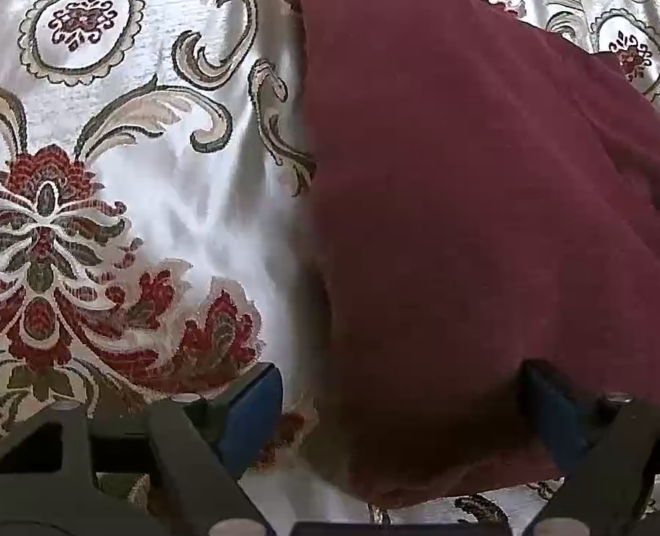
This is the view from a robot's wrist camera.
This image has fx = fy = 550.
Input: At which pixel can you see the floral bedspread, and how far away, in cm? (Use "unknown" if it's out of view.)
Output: (49,87), 22 centimetres
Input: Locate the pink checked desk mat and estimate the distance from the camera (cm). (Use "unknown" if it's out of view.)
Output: unknown
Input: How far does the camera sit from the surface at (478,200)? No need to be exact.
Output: around 17 centimetres
